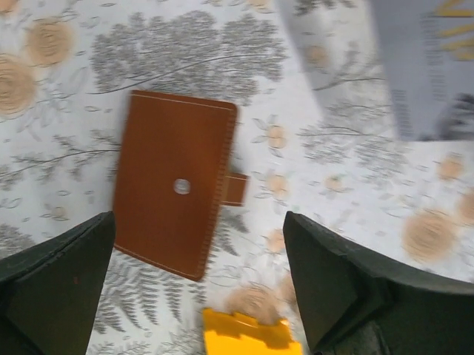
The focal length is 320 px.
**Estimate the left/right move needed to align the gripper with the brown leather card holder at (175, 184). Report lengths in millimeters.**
Measured left/right from the fingertips, the brown leather card holder at (175, 184) sits 16 millimeters left.

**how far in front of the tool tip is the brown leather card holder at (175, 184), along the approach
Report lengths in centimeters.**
The approach-axis offset between the TCP and the brown leather card holder at (175, 184) is 3.8 centimeters.

